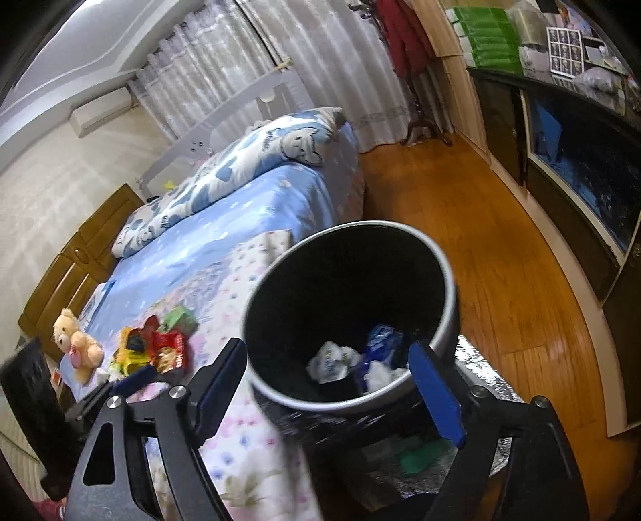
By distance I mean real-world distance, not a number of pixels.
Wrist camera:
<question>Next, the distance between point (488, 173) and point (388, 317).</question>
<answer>1.364 m</answer>
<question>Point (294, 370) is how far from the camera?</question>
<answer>0.257 m</answer>
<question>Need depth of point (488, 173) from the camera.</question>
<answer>1.139 m</answer>
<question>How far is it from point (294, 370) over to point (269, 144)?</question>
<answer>0.828 m</answer>
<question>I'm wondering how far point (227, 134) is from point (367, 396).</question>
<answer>1.859 m</answer>
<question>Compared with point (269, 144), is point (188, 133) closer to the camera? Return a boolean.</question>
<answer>False</answer>
